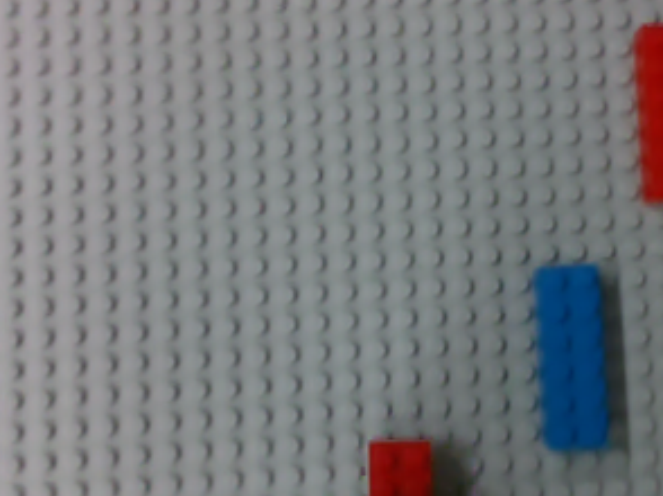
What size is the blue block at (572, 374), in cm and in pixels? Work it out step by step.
Real span: about 4.8 cm
Edge pixels: (566, 266), (577, 450)
Span in the image = sqrt((577 - 566)^2 + (450 - 266)^2) = 184 px
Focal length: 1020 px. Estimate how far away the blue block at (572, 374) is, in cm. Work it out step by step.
Depth = focal length * real span / span in the image = 1020 * 4.8 / 184 = 26.6 cm
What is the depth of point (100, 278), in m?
0.268
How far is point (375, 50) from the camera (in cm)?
27.9
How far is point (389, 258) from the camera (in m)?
0.274
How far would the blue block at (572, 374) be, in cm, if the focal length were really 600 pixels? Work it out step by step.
Depth = focal length * real span / span in the image = 600 * 4.8 / 184 = 15.7 cm
